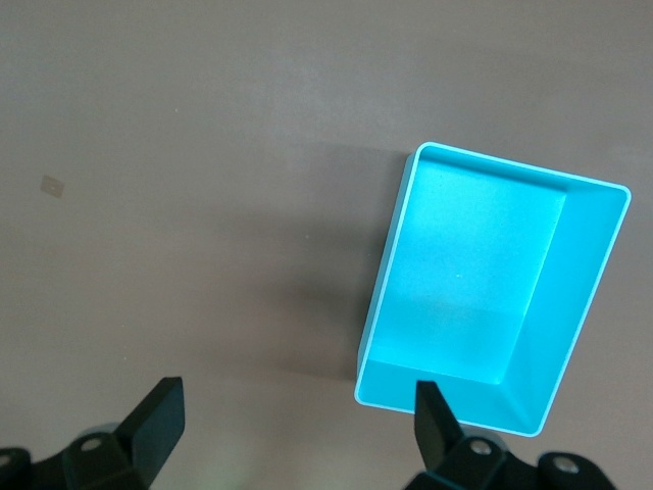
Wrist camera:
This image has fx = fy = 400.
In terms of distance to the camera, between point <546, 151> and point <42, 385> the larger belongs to point <42, 385>.
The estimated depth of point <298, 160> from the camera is fifty-two centimetres.
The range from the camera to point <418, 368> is fifty-eight centimetres.
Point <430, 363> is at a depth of fifty-seven centimetres.
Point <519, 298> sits fifty-five centimetres from the camera.
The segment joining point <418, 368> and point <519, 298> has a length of seventeen centimetres.
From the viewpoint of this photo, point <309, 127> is fifty-one centimetres away.
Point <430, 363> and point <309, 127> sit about thirty-seven centimetres from each other.
